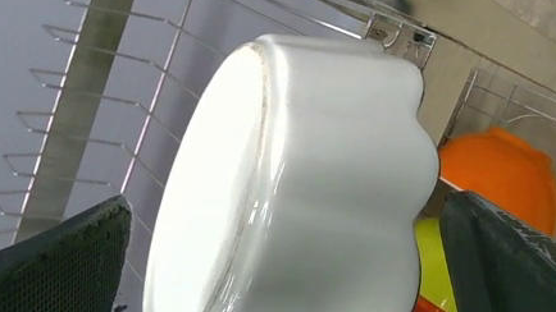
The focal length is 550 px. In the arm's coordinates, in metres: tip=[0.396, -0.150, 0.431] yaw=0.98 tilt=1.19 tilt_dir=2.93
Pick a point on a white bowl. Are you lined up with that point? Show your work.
White bowl: at (282, 270)
Spot straight below the gripper: (294, 205)
Gap right in the image ≈ -0.001 m
Gap up in the image ≈ -0.016 m
Image right, in the arm's axes = (cos(yaw), sin(yaw)) = (cos(0.98), sin(0.98)) = (0.557, 0.830)
Image up, in the arm's axes = (-sin(yaw), cos(yaw)) = (-0.830, 0.557)
Move = gap right × image right + gap up × image up = -0.001 × (0.557, 0.830) + (-0.016) × (-0.830, 0.557) = (0.013, -0.010) m
Target = tip + move = (0.396, -0.150) + (0.013, -0.010) = (0.409, -0.160) m
Length of the move = √(0.013² + (-0.010)²) = 0.016 m
Lined up (within 0.02 m)? 0.016 < 0.02, so yes
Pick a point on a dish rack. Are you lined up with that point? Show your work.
Dish rack: at (165, 8)
Spot straight below the gripper: (294, 205)
Gap right in the image ≈ -0.355 m
Gap up in the image ≈ 0.210 m
Image right, in the arm's axes = (cos(yaw), sin(yaw)) = (cos(0.98), sin(0.98)) = (0.557, 0.830)
Image up, in the arm's axes = (-sin(yaw), cos(yaw)) = (-0.830, 0.557)
Move = gap right × image right + gap up × image up = -0.355 × (0.557, 0.830) + 0.210 × (-0.830, 0.557) = (-0.372, -0.178) m
Target = tip + move = (0.396, -0.150) + (-0.372, -0.178) = (0.024, -0.328) m
Length of the move = √((-0.372)² + (-0.178)²) = 0.412 m
Lined up (within 0.02 m)? 0.412 ≥ 0.02, so no
